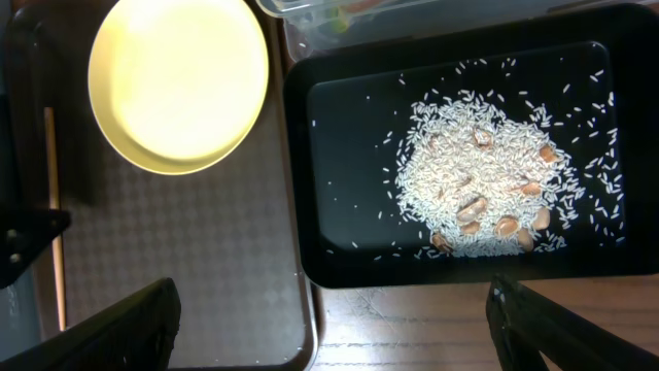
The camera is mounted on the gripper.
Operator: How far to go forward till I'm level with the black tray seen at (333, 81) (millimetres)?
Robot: 238
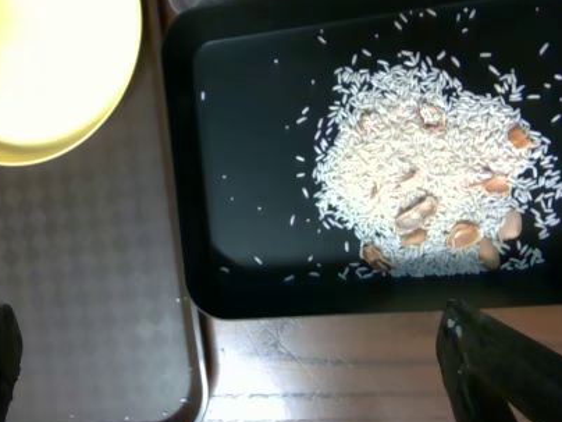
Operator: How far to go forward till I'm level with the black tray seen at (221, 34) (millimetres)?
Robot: 235
